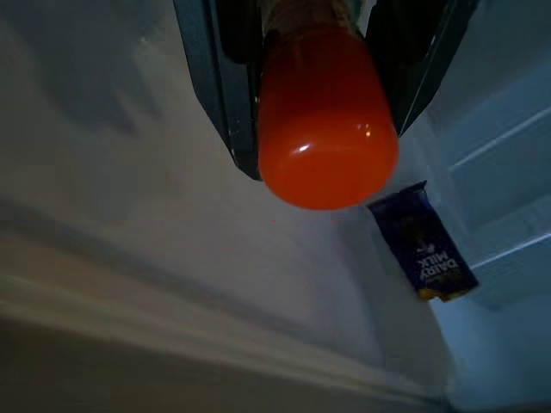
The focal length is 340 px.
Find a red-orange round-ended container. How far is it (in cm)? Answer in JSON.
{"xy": [328, 139], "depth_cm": 6.2}
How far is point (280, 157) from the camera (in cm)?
6.5
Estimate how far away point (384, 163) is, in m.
0.07
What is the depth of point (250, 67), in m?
0.07
